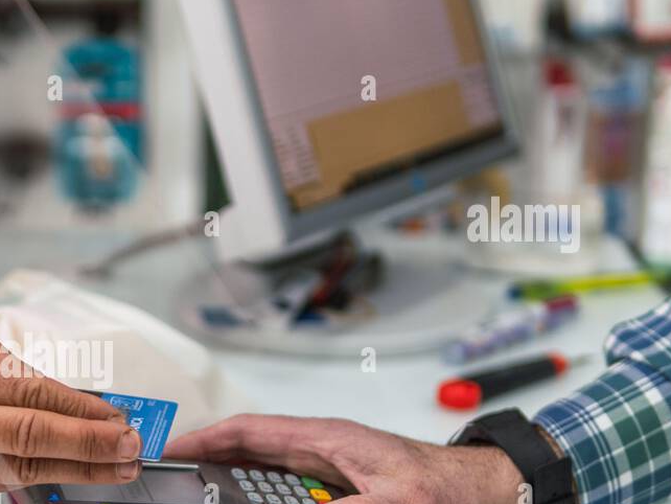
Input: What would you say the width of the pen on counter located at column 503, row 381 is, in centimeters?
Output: Probably around 1.7 centimeters.
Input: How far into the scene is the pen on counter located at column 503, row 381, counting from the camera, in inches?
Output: About 47.6 inches.
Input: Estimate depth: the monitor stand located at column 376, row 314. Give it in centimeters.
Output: 133.5 centimeters from the camera.
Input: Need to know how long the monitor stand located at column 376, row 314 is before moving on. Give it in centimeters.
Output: Somewhere around 22.2 centimeters.
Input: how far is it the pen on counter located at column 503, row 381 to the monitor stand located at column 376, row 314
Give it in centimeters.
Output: ~14.7 centimeters
